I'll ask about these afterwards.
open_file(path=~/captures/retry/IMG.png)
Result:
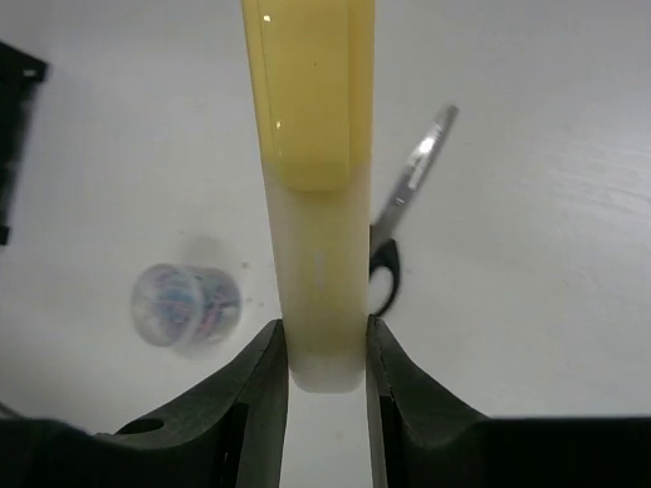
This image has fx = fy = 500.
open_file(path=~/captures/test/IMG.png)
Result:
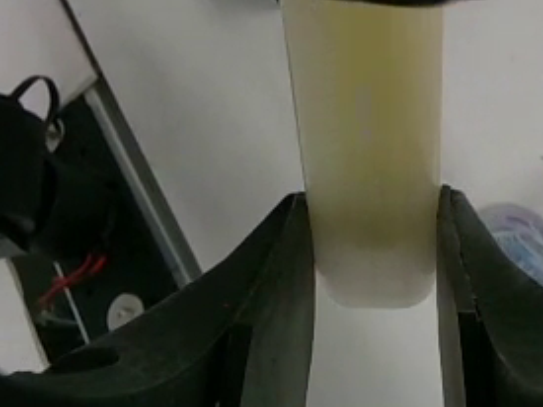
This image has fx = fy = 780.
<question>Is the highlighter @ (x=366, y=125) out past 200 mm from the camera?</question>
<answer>nope</answer>
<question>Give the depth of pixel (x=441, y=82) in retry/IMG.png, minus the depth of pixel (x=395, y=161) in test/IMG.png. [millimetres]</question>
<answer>208 mm</answer>
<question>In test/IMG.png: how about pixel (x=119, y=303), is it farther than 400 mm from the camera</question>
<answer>yep</answer>
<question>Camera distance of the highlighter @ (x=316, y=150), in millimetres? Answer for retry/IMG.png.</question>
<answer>96 mm</answer>
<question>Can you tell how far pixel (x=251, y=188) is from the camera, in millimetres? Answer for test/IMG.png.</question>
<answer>526 mm</answer>
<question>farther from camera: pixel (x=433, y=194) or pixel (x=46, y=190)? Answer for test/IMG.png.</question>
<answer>pixel (x=46, y=190)</answer>
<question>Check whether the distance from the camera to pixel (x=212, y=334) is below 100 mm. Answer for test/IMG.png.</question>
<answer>yep</answer>
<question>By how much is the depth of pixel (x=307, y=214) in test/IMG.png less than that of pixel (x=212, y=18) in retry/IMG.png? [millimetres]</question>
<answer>287 mm</answer>
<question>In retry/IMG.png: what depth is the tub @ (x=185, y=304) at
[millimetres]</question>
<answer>350 mm</answer>
